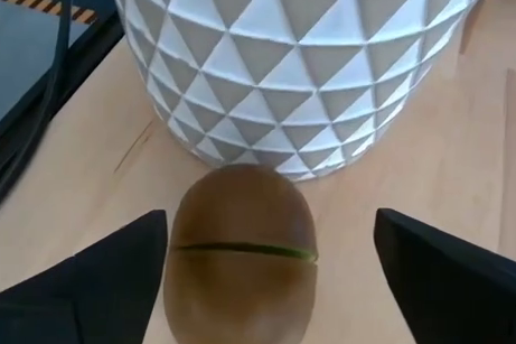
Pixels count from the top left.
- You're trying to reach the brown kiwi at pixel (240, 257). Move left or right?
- left
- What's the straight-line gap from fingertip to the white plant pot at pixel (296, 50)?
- roughly 50 mm
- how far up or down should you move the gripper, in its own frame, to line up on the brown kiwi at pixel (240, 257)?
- 7 mm down
